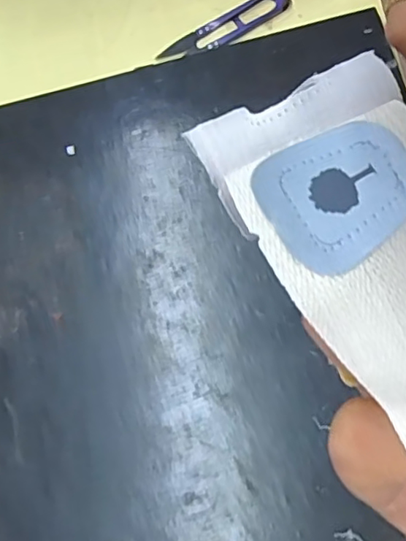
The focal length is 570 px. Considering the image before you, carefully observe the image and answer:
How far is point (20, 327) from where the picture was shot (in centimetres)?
36.7

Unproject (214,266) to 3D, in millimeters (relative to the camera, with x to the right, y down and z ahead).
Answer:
(8, -5, 352)

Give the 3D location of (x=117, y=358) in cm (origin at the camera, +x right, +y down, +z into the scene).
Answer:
(-4.5, 4.5, 35.4)

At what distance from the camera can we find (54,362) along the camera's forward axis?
36.0 centimetres

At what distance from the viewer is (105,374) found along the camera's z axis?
355 millimetres

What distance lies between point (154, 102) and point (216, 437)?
199mm

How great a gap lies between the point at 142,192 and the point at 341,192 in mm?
239

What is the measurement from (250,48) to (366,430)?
10.86 inches

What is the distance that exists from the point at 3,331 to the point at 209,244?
12.7 centimetres

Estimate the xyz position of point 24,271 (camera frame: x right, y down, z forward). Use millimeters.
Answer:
(-103, -4, 369)

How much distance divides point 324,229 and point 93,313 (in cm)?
24.4

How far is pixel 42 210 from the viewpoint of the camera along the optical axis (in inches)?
14.65

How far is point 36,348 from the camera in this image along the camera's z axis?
0.36 meters

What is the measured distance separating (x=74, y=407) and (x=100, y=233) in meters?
0.10

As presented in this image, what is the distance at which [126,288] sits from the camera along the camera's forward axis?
0.36 meters

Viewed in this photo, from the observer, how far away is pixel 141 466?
1.137 ft

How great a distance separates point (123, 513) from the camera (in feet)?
1.14

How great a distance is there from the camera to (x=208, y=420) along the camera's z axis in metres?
0.34
